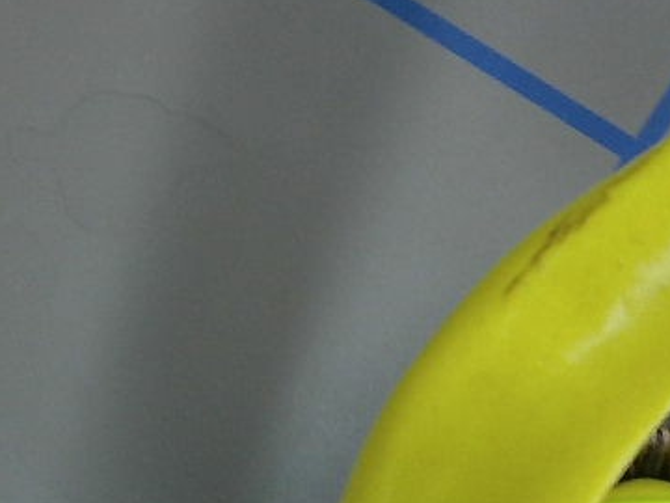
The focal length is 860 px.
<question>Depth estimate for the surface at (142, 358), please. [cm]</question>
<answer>42.2</answer>
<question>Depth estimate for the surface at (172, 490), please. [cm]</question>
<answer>43.3</answer>
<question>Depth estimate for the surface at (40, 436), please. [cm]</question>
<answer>43.6</answer>
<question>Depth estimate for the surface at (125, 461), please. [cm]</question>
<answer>43.3</answer>
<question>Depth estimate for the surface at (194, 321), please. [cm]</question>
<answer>41.5</answer>
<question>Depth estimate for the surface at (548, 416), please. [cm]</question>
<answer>10.3</answer>
